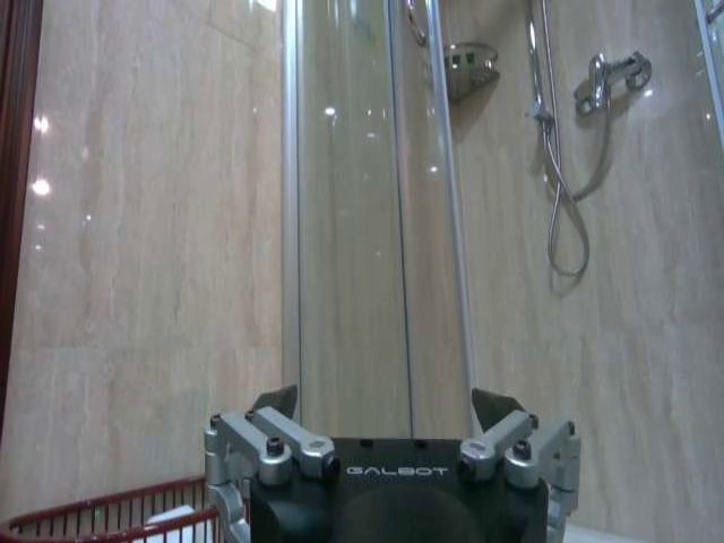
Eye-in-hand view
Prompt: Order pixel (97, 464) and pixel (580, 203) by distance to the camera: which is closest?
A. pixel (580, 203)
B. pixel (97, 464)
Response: B

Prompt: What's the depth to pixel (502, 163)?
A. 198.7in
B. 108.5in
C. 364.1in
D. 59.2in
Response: D

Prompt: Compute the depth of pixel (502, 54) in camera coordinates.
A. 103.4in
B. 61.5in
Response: B

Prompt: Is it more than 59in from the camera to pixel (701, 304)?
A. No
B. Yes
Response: A

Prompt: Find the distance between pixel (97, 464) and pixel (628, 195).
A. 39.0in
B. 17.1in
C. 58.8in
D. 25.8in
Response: C

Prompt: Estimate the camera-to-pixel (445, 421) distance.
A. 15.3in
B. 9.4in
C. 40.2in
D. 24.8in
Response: D

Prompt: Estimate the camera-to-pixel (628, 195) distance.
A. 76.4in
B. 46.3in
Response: B

